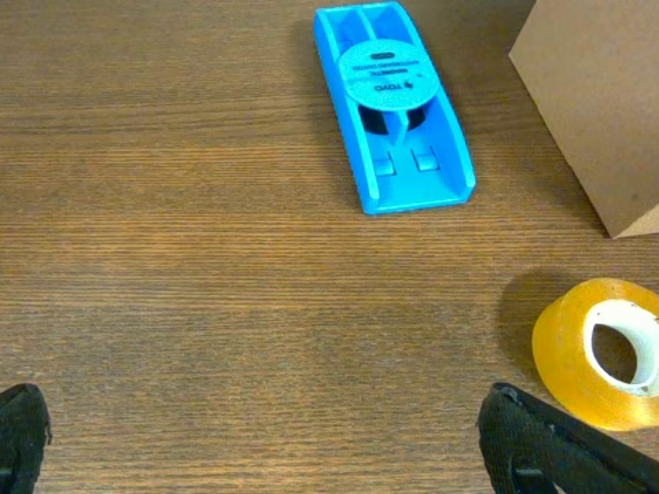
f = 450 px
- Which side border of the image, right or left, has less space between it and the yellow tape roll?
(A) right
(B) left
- (A)
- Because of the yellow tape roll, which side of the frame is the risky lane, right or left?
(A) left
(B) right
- (B)
